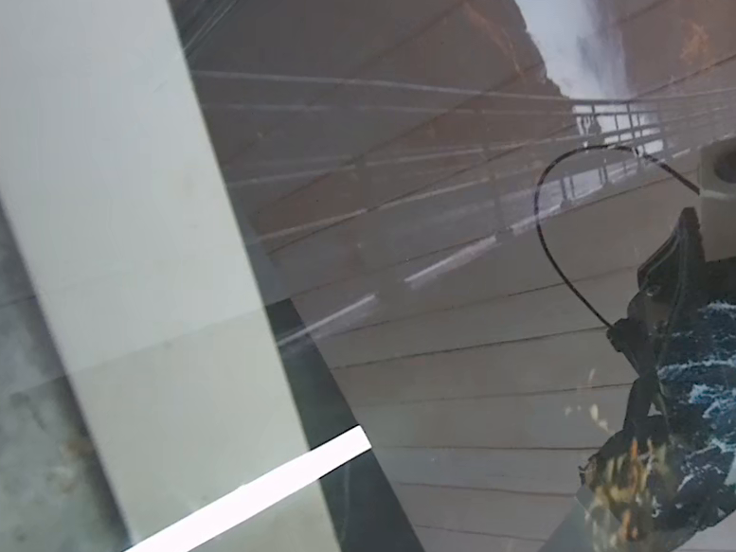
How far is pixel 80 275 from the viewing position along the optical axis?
93mm

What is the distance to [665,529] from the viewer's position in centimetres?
16.9

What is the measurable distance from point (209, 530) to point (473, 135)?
0.309ft

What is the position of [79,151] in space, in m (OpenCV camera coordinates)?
(-0.034, -0.013, 0.094)

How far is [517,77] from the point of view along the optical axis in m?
0.17

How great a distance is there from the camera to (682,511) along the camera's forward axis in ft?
0.57

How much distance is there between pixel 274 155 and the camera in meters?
0.11

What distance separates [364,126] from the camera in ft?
0.41

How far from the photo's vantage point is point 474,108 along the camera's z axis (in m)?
0.15

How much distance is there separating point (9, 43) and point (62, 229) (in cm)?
2.0

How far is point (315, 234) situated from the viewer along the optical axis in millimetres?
114

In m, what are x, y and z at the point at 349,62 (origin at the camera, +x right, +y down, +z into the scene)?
(-0.002, -0.035, 0.127)

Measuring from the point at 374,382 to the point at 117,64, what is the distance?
0.06 meters

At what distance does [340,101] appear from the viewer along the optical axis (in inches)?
4.84

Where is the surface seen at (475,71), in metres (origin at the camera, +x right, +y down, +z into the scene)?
(0.026, -0.043, 0.154)
